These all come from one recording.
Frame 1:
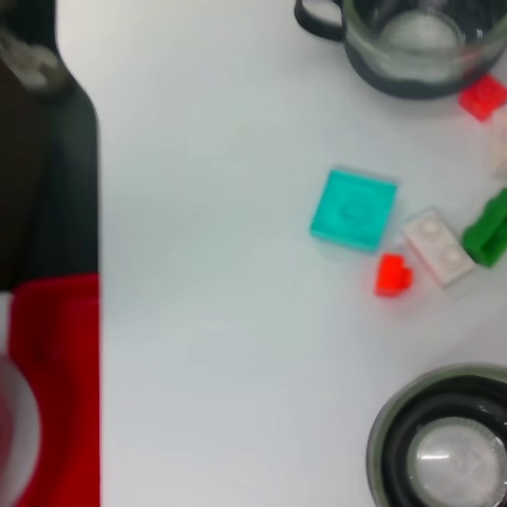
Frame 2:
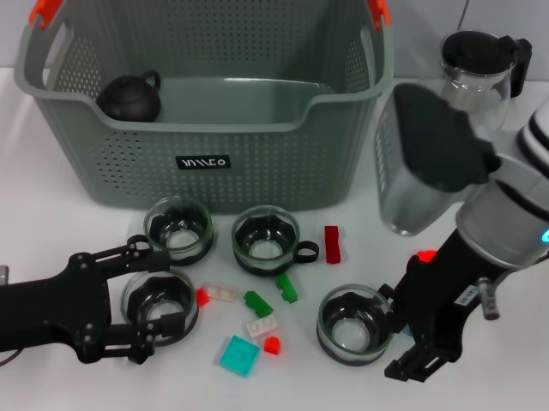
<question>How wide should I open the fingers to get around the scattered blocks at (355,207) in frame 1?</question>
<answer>I'd put it at 0.032 meters.</answer>
